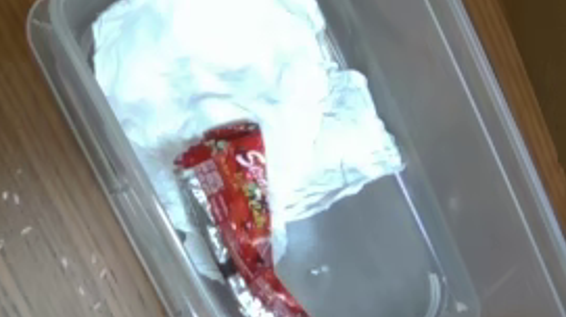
<question>What depth would a depth sensor at the camera report for the point at <541, 230>? Answer in a sentence.</question>
<answer>The distance from the camera to the point at <541, 230> is 0.392 m.</answer>
<question>What depth would a depth sensor at the camera report for the point at <69, 192>? Answer in a sentence.</question>
<answer>The distance from the camera to the point at <69, 192> is 0.372 m.</answer>
<question>What depth would a depth sensor at the camera report for the point at <283, 30>? Answer in a sentence.</question>
<answer>The distance from the camera to the point at <283, 30> is 0.406 m.</answer>
<question>What depth would a depth sensor at the camera report for the point at <278, 251>? Answer in a sentence.</question>
<answer>The distance from the camera to the point at <278, 251> is 0.411 m.</answer>
<question>What depth would a depth sensor at the camera report for the point at <207, 301>? Answer in a sentence.</question>
<answer>The distance from the camera to the point at <207, 301> is 0.361 m.</answer>
<question>What depth would a depth sensor at the camera report for the point at <224, 167>? Answer in a sentence.</question>
<answer>The distance from the camera to the point at <224, 167> is 0.374 m.</answer>
